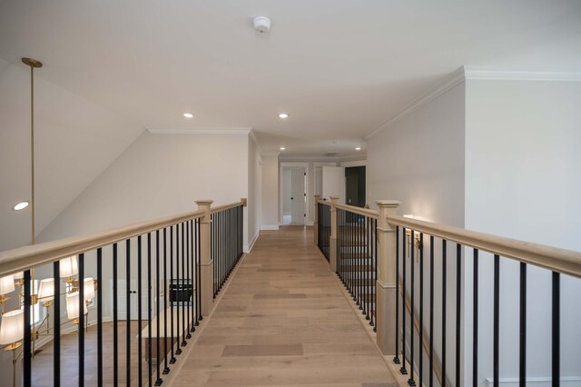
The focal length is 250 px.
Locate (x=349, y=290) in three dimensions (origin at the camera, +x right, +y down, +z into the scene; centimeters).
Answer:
(63, 104, 274)

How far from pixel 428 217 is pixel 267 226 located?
4.98 meters

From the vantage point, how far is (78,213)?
454 centimetres

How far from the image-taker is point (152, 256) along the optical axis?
456cm

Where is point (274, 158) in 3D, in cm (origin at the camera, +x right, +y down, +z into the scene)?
(-46, -102, 740)

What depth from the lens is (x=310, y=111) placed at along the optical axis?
362 cm

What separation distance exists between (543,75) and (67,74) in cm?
466

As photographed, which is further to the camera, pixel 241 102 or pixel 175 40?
pixel 241 102

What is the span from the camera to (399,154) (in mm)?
3932

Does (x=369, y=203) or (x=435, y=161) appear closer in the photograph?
(x=435, y=161)

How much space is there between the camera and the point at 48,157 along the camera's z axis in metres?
3.40

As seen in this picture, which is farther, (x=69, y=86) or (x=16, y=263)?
(x=69, y=86)

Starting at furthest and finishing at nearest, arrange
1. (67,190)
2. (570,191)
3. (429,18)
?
1. (67,190)
2. (570,191)
3. (429,18)

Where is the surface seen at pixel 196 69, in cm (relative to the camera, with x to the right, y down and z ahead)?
(-89, -118, 241)

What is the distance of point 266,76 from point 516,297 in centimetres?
328

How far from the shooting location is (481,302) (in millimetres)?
2480

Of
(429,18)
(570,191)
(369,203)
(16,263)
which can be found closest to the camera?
(16,263)

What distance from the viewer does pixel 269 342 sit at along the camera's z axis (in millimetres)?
1884

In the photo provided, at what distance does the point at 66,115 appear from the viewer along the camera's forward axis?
3188 millimetres

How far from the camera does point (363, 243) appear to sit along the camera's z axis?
9.77 feet

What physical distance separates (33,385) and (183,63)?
5.16 m

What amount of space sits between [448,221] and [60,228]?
6.10 meters

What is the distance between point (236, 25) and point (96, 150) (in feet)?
11.6
